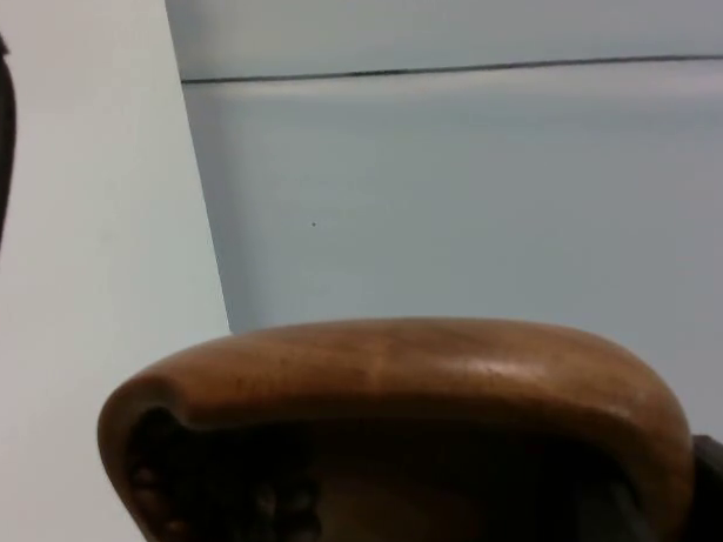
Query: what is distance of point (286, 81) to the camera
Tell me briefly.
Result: 516 mm from the camera.
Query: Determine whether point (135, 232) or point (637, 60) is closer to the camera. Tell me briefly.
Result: Point (637, 60) is closer to the camera.
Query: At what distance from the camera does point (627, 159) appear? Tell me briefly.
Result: I'd say 438 mm.
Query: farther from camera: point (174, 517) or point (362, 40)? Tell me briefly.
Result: I think point (362, 40).
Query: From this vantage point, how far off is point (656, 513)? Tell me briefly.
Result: It's 107 mm away.
